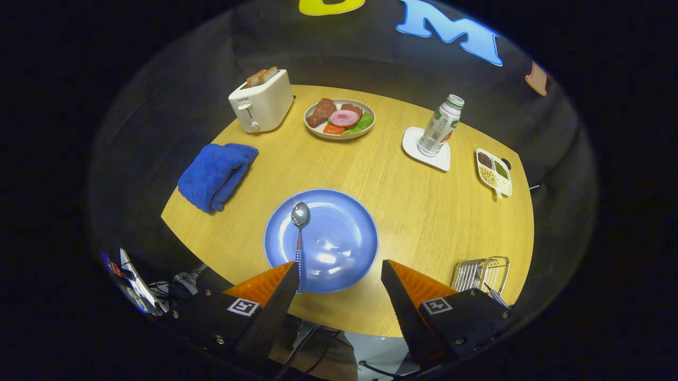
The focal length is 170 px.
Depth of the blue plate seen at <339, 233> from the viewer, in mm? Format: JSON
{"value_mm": 311}
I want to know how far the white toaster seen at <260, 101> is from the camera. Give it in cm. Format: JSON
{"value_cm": 34.5}
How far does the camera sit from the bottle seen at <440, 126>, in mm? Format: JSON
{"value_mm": 310}
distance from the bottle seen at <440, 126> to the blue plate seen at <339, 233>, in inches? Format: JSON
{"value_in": 13.4}
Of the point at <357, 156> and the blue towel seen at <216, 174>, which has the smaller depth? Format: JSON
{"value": "blue towel seen at <216, 174>"}
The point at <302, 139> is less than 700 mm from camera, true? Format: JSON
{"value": true}
